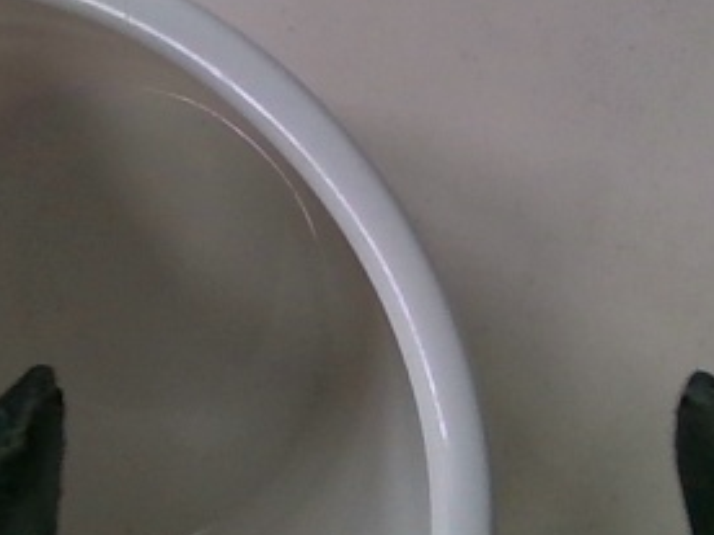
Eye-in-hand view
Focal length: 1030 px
From the spot at 208,55, how far is the spot at 252,293? I need it in mm.
Answer:
Approximately 91 millimetres.
Which of the spot at 208,55 and the spot at 420,115 is at the greater distance from the camera?
Answer:
The spot at 420,115 is the farther one.
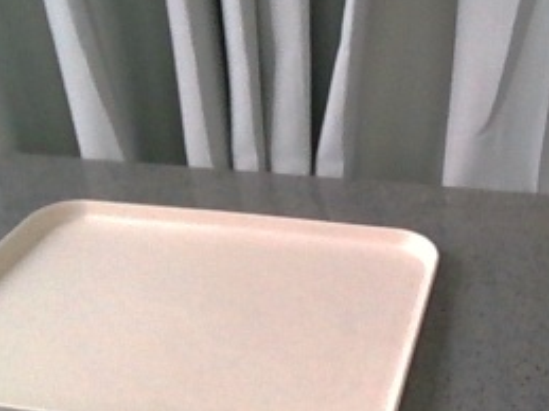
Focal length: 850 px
From the spot at 138,143, how far is the spot at 473,316? I need it in mm.
Answer:
Approximately 371 millimetres.
Which of the spot at 446,356 and the spot at 138,143 is at the greater distance from the camera?
Answer:
The spot at 138,143 is the farther one.
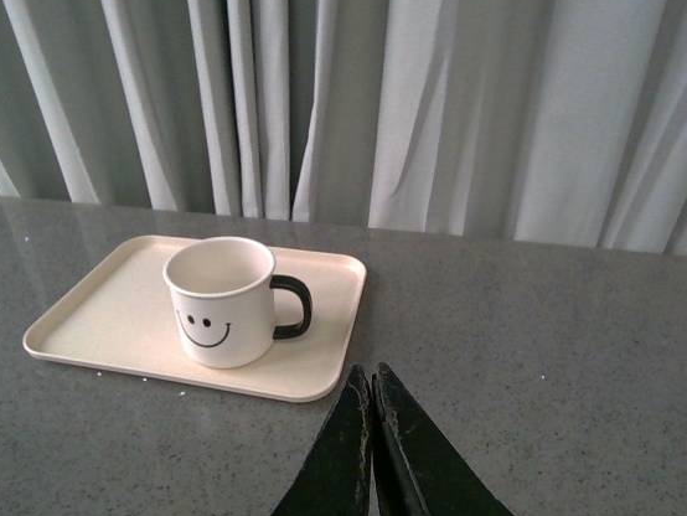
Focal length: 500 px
From the spot at 594,452, how far is the spot at 423,347? I need it in mm.
Answer:
Approximately 160 millimetres.
Which of the spot at 20,112 and the spot at 331,259 is at the greater distance from the camera?
Answer:
The spot at 20,112 is the farther one.
